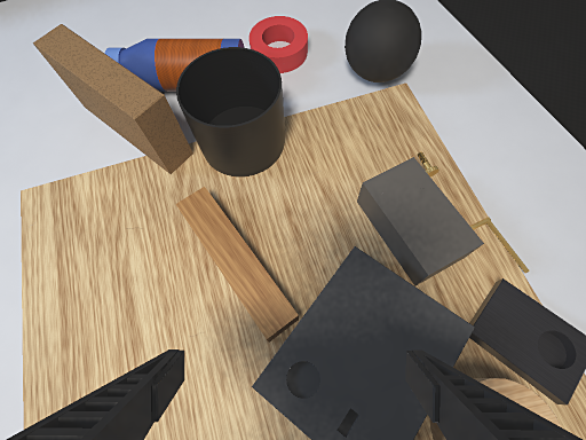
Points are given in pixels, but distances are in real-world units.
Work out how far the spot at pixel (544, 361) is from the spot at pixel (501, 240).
8.7 centimetres.
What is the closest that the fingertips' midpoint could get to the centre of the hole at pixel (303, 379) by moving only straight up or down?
0.6 centimetres.
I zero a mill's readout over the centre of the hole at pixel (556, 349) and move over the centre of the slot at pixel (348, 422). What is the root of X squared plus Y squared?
14.7 centimetres.
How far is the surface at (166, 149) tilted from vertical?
0 degrees.
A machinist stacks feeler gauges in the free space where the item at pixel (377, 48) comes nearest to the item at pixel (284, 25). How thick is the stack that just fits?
3.9 centimetres.
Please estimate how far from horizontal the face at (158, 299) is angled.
0 degrees.
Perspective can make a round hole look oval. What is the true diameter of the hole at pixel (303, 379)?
2.0 centimetres.
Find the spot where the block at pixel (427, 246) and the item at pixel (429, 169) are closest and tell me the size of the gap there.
1.4 centimetres.
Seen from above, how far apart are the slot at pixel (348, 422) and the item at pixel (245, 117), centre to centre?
23.1 centimetres.
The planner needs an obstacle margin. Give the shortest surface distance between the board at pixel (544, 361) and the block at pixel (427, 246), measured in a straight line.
2.7 centimetres.
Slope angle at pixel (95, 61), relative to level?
0 degrees.
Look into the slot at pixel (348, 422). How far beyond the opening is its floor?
0.4 centimetres.
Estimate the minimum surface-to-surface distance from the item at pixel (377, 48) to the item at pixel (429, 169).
7.4 centimetres.
